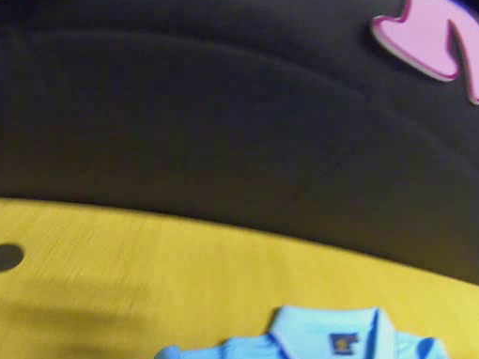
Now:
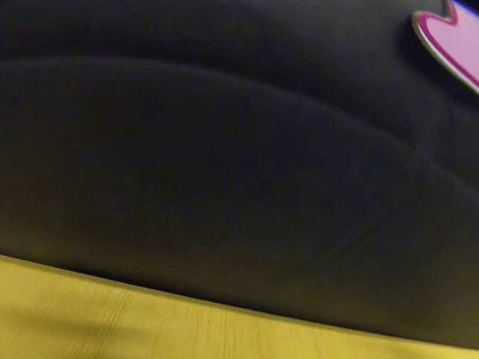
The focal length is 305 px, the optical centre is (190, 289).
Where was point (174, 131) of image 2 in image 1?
[216, 84]
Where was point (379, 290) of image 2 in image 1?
[367, 213]
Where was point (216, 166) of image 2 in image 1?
[244, 110]
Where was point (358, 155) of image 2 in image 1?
[342, 103]
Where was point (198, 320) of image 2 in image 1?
[221, 246]
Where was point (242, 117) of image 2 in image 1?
[264, 76]
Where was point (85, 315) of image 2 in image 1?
[123, 246]
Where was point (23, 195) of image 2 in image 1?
[74, 137]
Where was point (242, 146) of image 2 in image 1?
[264, 96]
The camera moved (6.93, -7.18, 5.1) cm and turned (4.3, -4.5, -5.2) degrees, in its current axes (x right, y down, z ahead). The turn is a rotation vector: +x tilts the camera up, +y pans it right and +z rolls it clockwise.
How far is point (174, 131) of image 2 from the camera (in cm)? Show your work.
Match in image 1: (216, 84)
Lens distortion: too large to triangulate
Depth ≈ 17.3 cm
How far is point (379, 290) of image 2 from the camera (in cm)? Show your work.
Match in image 1: (367, 213)
Lens distortion: too large to triangulate
Depth ≈ 29.5 cm
